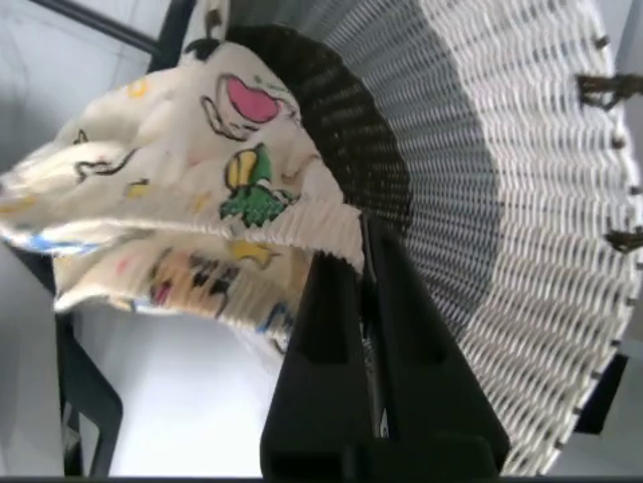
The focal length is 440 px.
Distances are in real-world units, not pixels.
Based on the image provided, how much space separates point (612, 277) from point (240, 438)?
62.6 centimetres

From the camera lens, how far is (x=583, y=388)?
0.372 metres

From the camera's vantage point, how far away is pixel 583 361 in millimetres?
379

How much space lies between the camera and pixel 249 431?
29.64 inches

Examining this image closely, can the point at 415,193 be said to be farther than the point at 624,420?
No

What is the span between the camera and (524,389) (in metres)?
0.412

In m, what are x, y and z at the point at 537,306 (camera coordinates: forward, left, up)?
(0.431, -0.214, -0.064)

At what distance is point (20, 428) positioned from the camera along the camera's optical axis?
374 mm

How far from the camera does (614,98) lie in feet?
1.019

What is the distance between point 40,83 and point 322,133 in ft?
1.178

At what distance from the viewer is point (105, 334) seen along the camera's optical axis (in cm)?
65.1

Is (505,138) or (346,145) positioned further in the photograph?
(346,145)

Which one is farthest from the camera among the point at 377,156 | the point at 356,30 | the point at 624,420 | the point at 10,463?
the point at 624,420

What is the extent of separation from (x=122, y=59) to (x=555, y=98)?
20.27 inches

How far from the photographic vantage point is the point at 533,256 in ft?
1.453

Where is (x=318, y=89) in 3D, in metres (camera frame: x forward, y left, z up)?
(0.545, 0.004, 0.190)

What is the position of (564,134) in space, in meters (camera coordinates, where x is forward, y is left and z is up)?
(0.360, -0.201, 0.088)

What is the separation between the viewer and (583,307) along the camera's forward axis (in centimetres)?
39.2

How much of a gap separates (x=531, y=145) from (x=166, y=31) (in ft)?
1.557

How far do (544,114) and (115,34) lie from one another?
0.519m

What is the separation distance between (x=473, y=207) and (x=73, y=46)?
20.98 inches

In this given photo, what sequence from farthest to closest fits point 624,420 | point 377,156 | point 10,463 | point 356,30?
point 624,420 > point 377,156 > point 356,30 > point 10,463

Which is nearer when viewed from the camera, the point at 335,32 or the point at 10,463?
the point at 10,463
